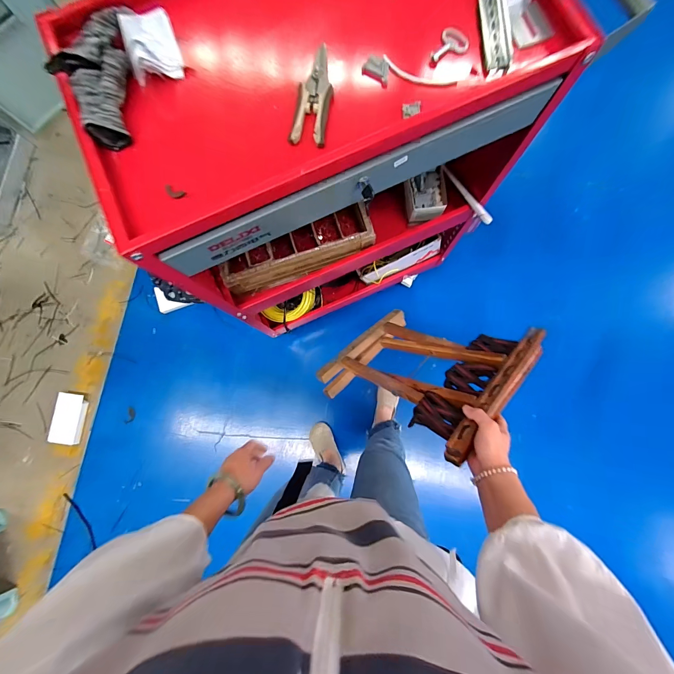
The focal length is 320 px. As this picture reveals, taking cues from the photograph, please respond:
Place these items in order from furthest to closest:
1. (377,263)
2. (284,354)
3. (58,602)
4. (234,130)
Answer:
(284,354)
(377,263)
(234,130)
(58,602)

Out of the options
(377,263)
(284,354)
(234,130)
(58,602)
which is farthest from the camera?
(284,354)

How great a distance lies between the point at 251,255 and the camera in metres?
0.809

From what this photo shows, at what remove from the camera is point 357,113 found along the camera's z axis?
18.62 inches

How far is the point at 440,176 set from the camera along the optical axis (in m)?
0.814

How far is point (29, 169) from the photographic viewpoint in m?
1.459

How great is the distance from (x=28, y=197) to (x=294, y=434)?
162.1 cm

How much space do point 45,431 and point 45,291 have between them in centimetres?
58.2

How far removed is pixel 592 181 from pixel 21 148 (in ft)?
8.221

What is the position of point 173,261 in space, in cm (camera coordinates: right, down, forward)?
(-24.9, -11.5, 48.8)

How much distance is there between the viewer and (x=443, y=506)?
116.8cm

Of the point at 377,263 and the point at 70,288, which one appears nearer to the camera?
the point at 377,263

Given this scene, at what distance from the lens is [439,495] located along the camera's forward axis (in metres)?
1.182

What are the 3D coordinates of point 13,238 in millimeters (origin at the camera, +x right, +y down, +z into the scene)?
(-1411, -431, 1397)

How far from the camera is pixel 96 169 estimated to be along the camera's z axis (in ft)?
1.472

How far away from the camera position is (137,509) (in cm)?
122.7

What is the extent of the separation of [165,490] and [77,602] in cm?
112.4

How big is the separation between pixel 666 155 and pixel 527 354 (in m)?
1.631

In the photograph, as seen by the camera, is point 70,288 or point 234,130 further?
point 70,288

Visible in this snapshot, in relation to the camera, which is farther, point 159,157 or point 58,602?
point 159,157

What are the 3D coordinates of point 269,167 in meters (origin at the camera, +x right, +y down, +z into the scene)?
(-0.098, -0.246, 0.463)

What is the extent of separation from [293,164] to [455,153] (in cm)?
28.1

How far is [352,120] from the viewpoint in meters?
0.472
